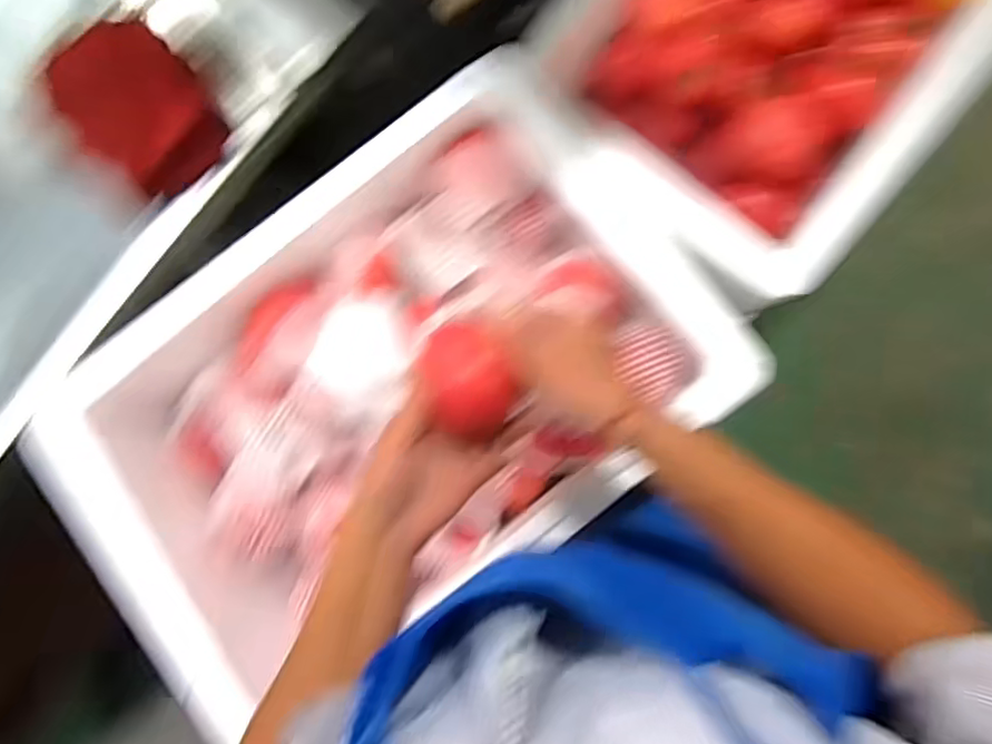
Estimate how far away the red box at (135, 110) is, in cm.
57.3
